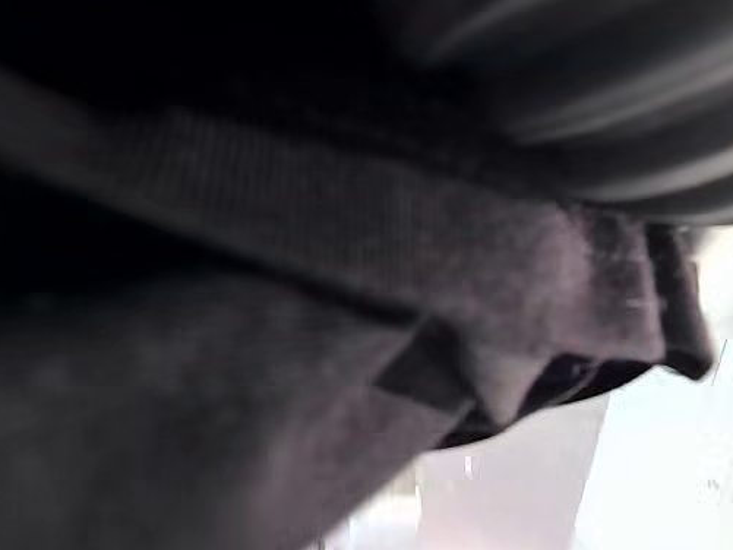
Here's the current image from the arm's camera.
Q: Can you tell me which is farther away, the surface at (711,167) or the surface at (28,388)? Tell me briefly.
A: The farther one is the surface at (711,167).
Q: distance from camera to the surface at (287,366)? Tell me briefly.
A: Looks like 58 millimeters.
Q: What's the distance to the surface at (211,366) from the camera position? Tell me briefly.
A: It's about 55 millimeters away.
